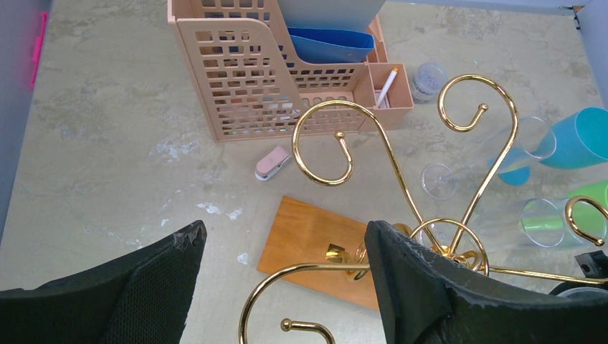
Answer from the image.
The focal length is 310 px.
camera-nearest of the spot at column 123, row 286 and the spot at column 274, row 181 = The spot at column 123, row 286.
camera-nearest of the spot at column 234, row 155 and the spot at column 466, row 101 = The spot at column 234, row 155.
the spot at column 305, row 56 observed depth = 46 cm.
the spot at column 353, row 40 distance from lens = 44 cm.
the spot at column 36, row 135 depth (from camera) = 48 cm.
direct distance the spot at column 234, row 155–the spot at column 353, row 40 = 26 cm.
